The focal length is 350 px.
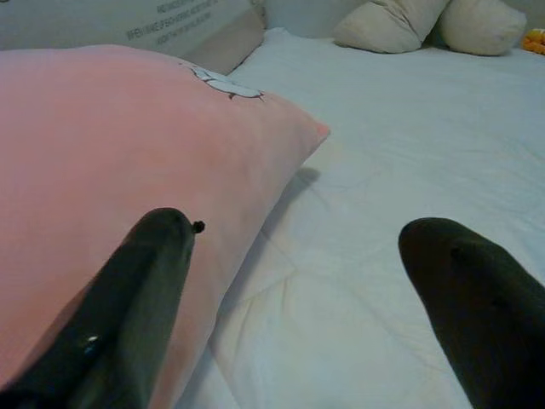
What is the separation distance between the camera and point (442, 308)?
0.274ft

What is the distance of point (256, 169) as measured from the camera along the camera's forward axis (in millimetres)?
244

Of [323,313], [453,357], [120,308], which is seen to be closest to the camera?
[120,308]

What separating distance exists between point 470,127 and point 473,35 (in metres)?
0.515

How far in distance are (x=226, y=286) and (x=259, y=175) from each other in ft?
0.269

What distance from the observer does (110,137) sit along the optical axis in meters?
0.177

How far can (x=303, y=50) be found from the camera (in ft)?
3.006

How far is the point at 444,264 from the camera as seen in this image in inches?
3.21

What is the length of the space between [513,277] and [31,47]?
40.7 cm

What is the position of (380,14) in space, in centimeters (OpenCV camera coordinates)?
(28.3, -49.0, 89.8)

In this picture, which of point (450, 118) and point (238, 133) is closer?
point (238, 133)

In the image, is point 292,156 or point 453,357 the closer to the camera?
point 453,357

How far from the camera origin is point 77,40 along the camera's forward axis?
1.222ft

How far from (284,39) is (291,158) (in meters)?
0.846

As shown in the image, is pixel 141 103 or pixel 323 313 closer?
pixel 141 103

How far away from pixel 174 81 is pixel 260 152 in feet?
0.253

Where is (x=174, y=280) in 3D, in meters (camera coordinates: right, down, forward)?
(-0.024, 0.020, 0.085)

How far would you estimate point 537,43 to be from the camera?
0.954m

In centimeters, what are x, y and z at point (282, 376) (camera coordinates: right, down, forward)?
(0.6, 10.8, 21.1)

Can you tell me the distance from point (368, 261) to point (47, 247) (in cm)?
23.8

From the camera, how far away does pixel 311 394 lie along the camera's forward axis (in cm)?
20.3

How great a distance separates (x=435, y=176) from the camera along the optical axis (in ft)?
1.359

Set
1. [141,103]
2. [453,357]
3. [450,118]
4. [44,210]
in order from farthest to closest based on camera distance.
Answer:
[450,118], [141,103], [44,210], [453,357]
